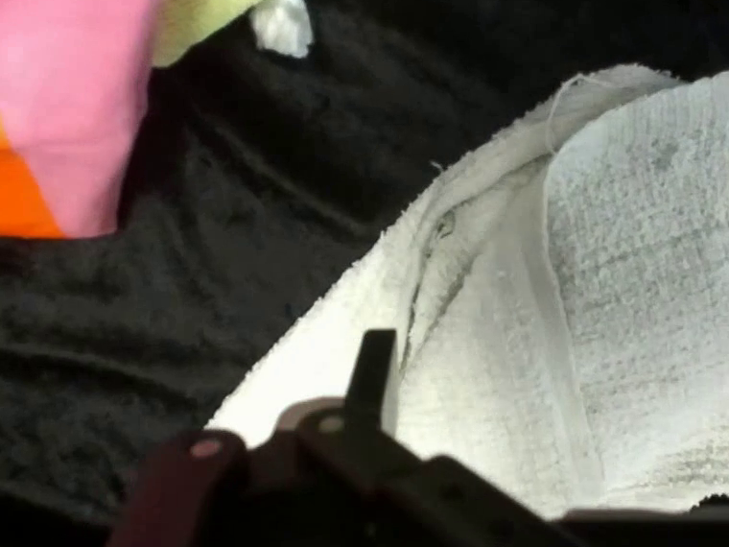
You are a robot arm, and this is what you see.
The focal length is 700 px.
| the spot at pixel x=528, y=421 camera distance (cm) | 21.5 |
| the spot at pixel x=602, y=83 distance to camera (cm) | 19.2 |
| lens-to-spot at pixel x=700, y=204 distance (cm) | 19.0 |
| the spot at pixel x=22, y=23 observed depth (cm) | 16.5 |
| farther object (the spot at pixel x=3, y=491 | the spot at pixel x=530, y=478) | spot at pixel x=3, y=491 |
